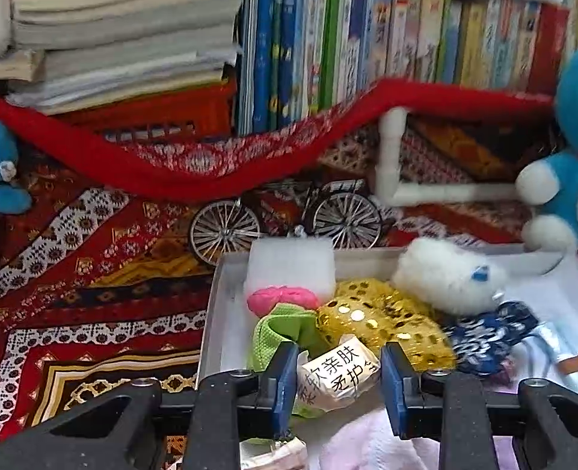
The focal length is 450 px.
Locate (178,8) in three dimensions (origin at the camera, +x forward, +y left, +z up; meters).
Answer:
(0.319, 0.092, 0.179)

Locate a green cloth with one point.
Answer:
(278, 334)

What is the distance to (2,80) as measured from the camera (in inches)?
11.76

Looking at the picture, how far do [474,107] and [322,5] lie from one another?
17.5 centimetres

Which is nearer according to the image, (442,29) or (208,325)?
(208,325)

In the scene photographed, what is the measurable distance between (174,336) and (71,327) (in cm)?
8.9

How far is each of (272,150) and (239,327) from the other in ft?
0.549

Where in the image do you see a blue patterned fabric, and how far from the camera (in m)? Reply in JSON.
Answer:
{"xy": [489, 334], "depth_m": 0.250}

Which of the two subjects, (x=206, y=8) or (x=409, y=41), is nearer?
(x=206, y=8)

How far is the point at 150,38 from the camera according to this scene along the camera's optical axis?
329mm

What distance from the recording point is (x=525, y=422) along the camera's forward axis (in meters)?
0.083

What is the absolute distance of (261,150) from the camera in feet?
1.313

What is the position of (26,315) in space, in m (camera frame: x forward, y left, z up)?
(0.334, 0.228, -0.066)

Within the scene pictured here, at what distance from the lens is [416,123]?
1.443ft

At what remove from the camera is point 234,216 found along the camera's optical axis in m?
0.407

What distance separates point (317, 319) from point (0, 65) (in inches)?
12.15

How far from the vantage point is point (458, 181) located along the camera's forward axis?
470 millimetres

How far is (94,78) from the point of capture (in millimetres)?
333

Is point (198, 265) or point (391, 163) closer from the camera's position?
point (198, 265)
